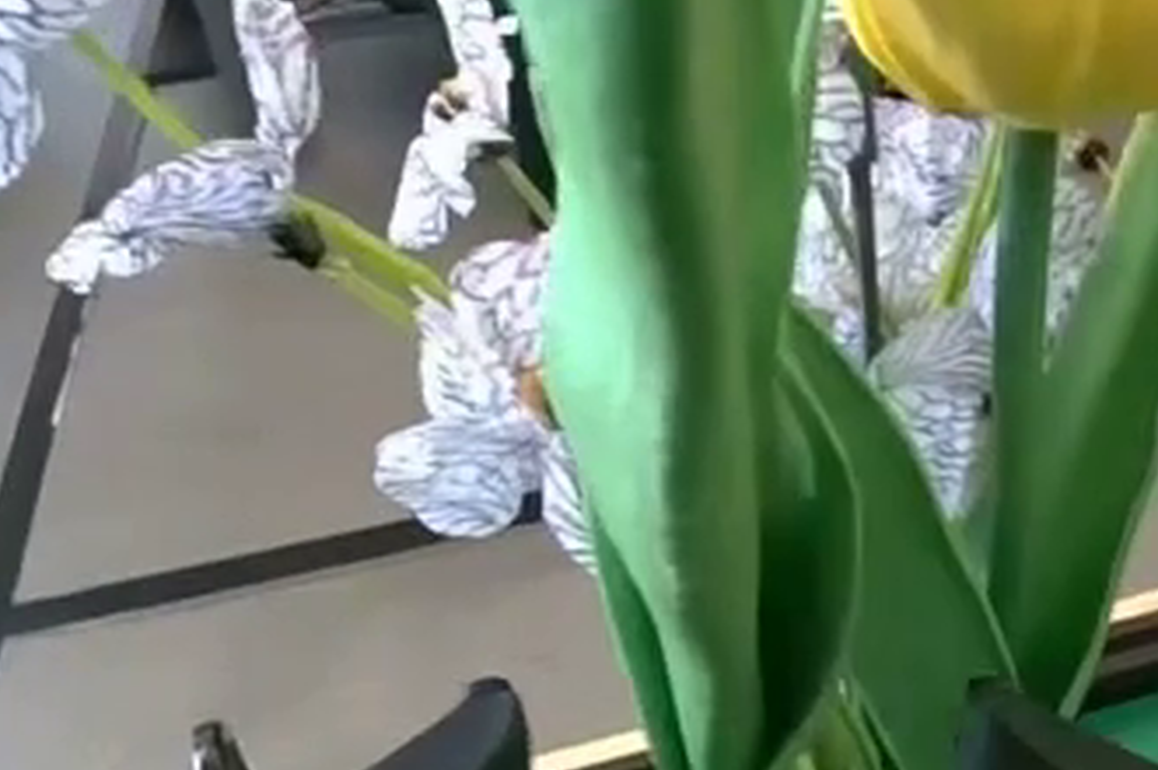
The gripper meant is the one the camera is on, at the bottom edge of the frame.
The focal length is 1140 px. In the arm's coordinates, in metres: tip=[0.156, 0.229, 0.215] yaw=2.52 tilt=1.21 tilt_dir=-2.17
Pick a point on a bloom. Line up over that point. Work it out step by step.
Bloom: pixel (1054, 5)
Where the gripper would land: (747, 733)
Offset right in the picture ≈ 0.026 m
Offset up in the picture ≈ 0.026 m
Picture right, in the arm's axes = (cos(yaw), sin(yaw)) = (cos(2.52), sin(2.52)) = (-0.813, 0.582)
Picture up, in the arm's axes = (-sin(yaw), cos(yaw)) = (-0.582, -0.813)
Move = offset right · picture right + offset up · picture up = 0.026 · (-0.813, 0.582) + 0.026 · (-0.582, -0.813) = (-0.036, -0.006) m
Target = tip + move = (0.156, 0.229) + (-0.036, -0.006) = (0.120, 0.223) m
Distance to move = √((-0.036)² + (-0.006)²) = 0.036 m
Lined up before the move (within 0.02 m)? 0.036 ≥ 0.02, so no
